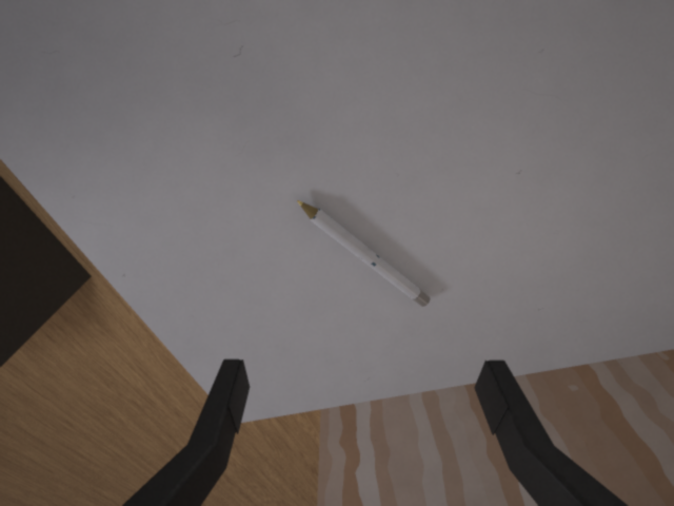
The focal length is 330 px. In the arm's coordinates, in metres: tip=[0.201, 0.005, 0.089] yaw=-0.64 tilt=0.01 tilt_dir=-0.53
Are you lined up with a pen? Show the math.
Pen: at (364, 253)
Where the gripper would land: (350, 222)
Offset right in the picture ≈ 0.010 m
Offset up in the picture ≈ -0.020 m
Picture right, in the arm's axes = (cos(yaw), sin(yaw)) = (cos(-0.64), sin(-0.64)) = (0.802, -0.597)
Picture up, in the arm's axes = (-sin(yaw), cos(yaw)) = (0.597, 0.802)
Move = offset right × picture right + offset up × picture up = 0.010 × (0.802, -0.597) + (-0.020) × (0.597, 0.802) = (-0.004, -0.022) m
Goal = tip + move = (0.201, 0.005) + (-0.004, -0.022) = (0.197, -0.017) m
Distance to move = √((-0.004)² + (-0.022)²) = 0.022 m
Lined up (within 0.02 m)? 0.022 ≥ 0.02, so no
